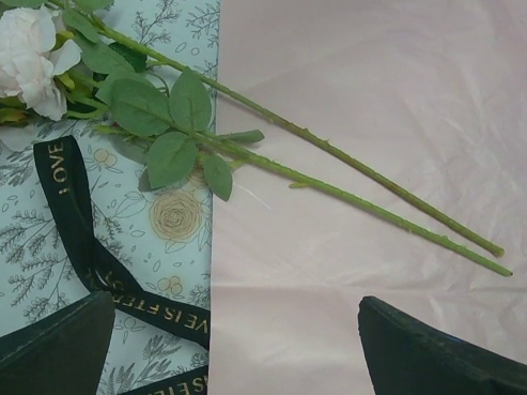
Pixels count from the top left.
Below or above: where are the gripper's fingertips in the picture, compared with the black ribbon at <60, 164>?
below
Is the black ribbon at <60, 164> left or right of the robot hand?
left
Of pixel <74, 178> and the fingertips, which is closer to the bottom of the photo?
the fingertips
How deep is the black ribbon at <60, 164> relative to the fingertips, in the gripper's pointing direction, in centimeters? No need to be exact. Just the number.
14
